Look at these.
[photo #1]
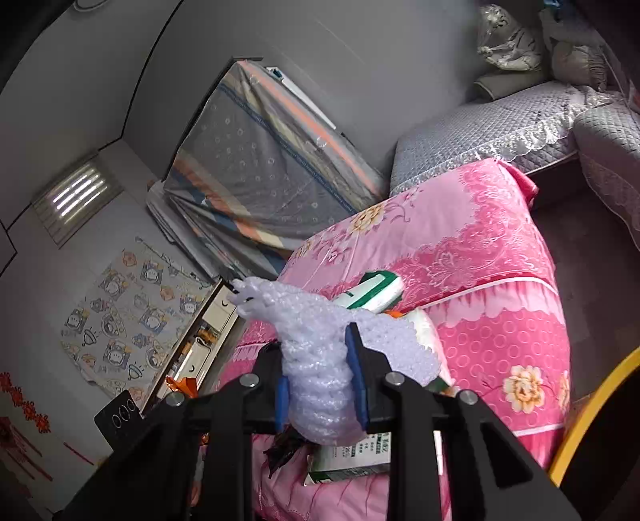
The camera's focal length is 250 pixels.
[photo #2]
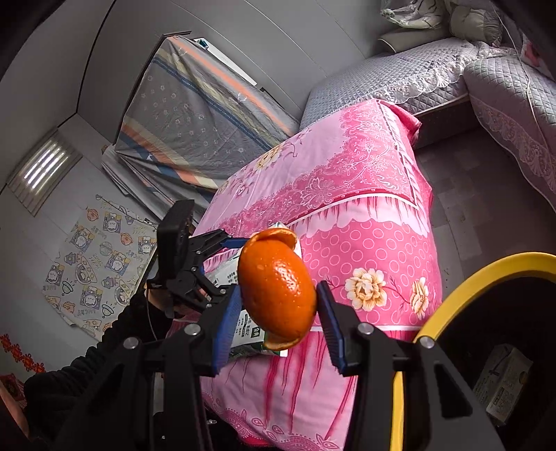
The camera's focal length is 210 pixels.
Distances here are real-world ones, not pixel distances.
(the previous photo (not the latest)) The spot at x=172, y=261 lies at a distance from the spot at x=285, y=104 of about 7.0 feet.
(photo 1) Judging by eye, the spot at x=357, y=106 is 5.1 feet from the camera.
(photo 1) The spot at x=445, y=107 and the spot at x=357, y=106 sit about 2.2 feet from each other.
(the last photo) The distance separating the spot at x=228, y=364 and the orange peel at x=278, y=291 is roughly 0.8 feet.
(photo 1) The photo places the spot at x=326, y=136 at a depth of 4.5 feet.
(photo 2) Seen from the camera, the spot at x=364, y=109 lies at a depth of 1.5 feet.
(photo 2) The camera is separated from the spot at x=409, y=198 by 0.9 feet.
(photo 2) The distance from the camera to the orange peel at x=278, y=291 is 0.3 feet.
